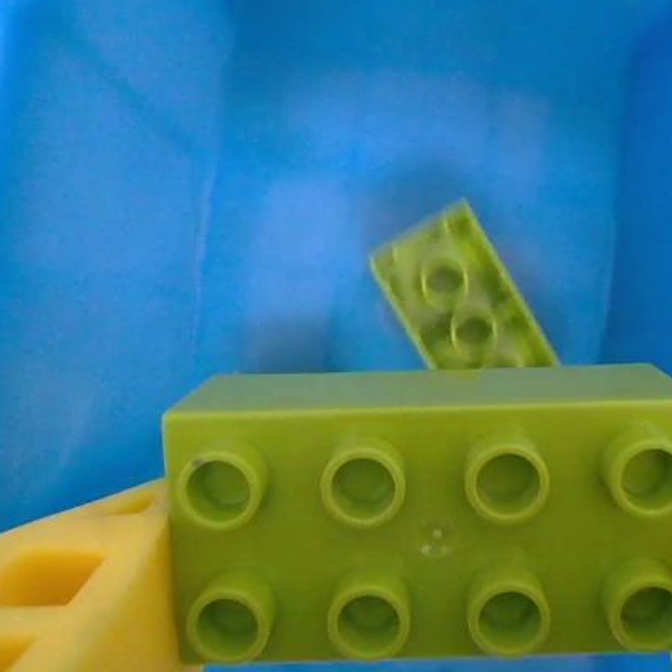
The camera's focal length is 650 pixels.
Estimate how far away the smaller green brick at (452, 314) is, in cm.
17.8
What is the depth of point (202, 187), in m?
0.18
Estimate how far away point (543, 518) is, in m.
0.07
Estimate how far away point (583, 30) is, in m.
0.21
